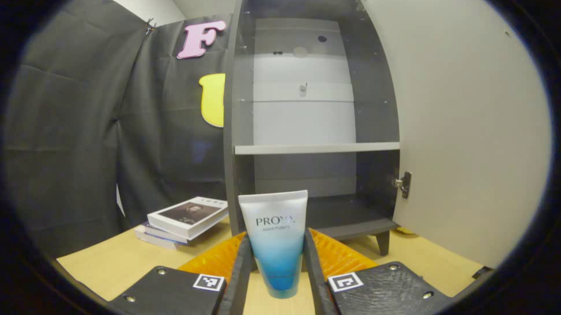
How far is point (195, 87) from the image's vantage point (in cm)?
81.4

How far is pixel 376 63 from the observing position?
40.3 centimetres

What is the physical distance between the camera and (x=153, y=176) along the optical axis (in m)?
0.803

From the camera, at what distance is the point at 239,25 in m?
0.325

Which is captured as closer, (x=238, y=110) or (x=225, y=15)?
(x=238, y=110)

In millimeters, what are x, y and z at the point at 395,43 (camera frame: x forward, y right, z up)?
(277, 265, 282)

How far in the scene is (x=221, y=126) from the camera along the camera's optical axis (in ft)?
2.694

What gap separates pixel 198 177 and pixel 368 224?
30.10 inches

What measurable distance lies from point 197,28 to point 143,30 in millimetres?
462

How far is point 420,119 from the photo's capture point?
0.268 m

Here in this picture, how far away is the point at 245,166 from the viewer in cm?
44.5

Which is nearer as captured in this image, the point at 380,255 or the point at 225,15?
the point at 380,255

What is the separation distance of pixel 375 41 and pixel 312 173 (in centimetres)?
51.7

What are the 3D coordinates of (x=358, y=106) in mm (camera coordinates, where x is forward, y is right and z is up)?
(576, 274, 194)

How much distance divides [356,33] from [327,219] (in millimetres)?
684

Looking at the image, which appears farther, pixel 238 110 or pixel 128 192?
pixel 128 192

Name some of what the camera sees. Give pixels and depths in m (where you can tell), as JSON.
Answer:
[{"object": "emptied cabinet", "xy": [312, 105], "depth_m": 0.619}, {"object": "upright tube", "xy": [275, 241], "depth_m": 0.131}, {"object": "bench", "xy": [99, 266]}]

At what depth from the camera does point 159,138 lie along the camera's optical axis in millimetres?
795
